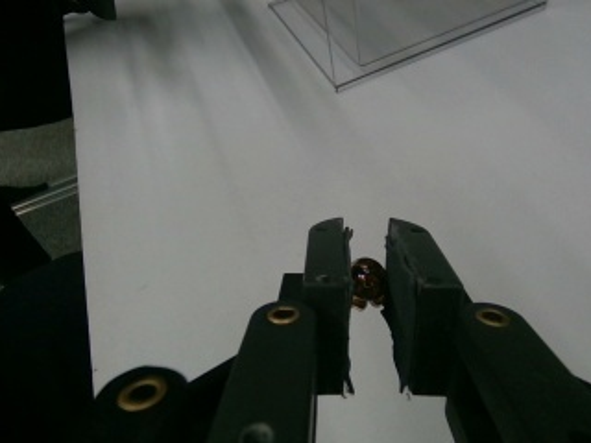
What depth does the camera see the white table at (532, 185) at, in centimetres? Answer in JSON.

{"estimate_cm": 21.4}

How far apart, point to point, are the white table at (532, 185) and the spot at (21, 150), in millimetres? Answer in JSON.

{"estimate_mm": 1636}

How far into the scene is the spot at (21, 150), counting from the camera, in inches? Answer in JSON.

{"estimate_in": 56.5}

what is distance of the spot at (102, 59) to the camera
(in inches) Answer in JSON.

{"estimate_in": 15.3}

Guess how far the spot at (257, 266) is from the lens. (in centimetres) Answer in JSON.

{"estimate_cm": 22.3}

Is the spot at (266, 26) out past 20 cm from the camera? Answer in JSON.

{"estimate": true}

